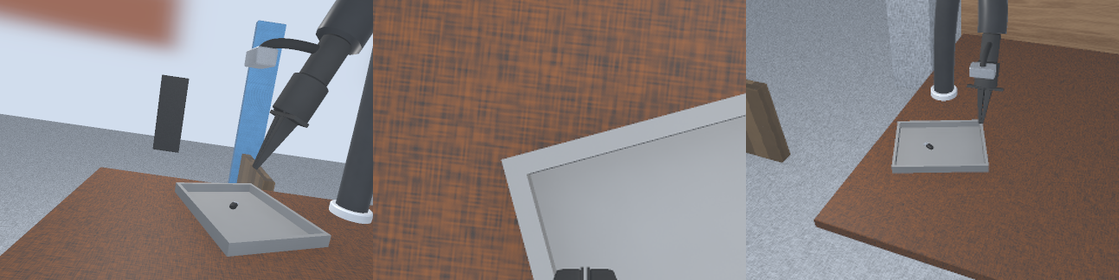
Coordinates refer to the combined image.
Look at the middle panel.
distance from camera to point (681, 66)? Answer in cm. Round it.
about 28 cm

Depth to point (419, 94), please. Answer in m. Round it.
about 0.28 m

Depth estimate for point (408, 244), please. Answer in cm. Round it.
about 28 cm

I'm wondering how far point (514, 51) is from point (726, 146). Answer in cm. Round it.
about 10 cm

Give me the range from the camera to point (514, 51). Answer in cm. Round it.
about 28 cm

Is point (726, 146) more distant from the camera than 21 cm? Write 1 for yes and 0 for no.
1

